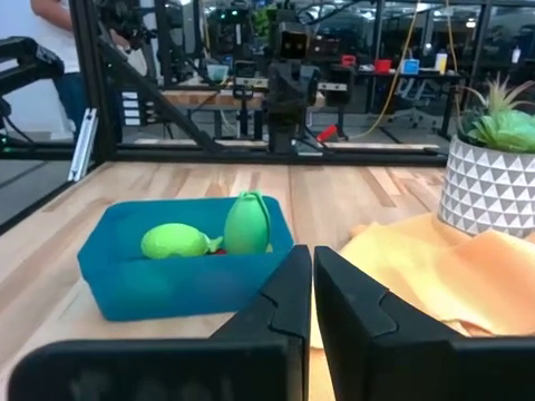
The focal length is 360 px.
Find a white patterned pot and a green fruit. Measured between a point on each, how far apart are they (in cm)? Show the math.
White patterned pot: pixel (502, 185), depth ≈ 41.8 cm
Green fruit: pixel (172, 240), depth ≈ 35.9 cm
Offset in the image plane ≈ 36.7 cm
Depth offset = 41.8 - 35.9 = 5.9 cm
Straight-line distance = √(offset in the image plane² + depth offset²) = √(36.7² + 5.9²) = 37.2 cm
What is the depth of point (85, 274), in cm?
29.4
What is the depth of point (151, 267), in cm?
30.2
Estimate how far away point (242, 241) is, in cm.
36.8
